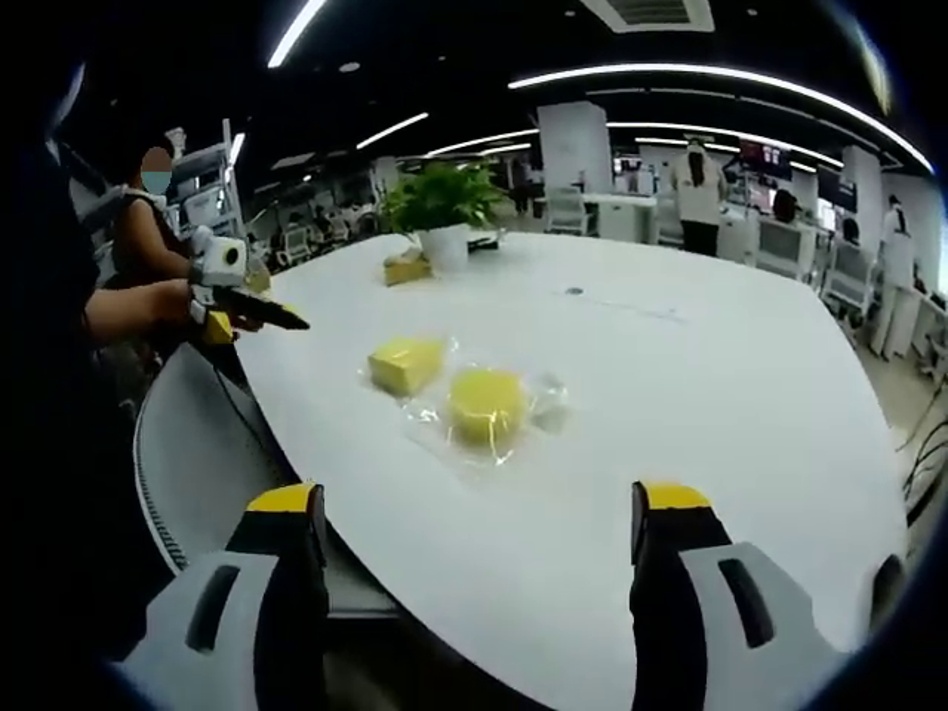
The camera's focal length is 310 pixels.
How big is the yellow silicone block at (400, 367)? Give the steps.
Physical size ~ 9.8 cm
Endpoints: (371, 367), (440, 367)
Apparent size = 440 - 371 = 69 px
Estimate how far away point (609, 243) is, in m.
1.005
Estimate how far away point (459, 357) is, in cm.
46.7
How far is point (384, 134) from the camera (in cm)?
446.1
